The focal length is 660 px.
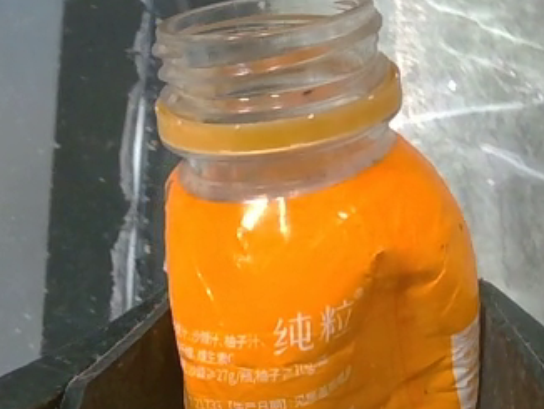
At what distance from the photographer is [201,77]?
0.10 m

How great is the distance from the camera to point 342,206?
0.10 meters

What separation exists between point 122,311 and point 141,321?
218mm

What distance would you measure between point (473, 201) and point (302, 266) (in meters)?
0.19

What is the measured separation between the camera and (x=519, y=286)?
10.24 inches

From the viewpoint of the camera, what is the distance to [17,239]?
364 millimetres

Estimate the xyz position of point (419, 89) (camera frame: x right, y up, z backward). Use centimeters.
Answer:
(6.6, 5.1, -28.7)

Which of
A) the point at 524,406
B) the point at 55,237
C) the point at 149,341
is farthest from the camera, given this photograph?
the point at 55,237

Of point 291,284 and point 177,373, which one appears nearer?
point 291,284

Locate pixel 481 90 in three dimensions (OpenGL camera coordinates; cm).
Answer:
(9.1, 4.9, -27.6)

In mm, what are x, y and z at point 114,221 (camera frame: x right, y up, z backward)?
(-78, -8, -339)

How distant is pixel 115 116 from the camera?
347mm

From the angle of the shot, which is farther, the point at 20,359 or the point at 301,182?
the point at 20,359

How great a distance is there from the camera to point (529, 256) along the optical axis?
0.26 meters

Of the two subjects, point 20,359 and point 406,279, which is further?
point 20,359

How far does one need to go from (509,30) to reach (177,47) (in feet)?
0.72

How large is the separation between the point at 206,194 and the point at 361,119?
27mm

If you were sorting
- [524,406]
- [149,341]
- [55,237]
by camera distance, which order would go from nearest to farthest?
[524,406]
[149,341]
[55,237]

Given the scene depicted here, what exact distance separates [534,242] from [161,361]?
0.620 feet

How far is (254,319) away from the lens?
9.7 cm

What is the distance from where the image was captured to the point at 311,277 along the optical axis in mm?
96

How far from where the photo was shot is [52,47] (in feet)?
1.21

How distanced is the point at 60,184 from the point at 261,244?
0.919ft
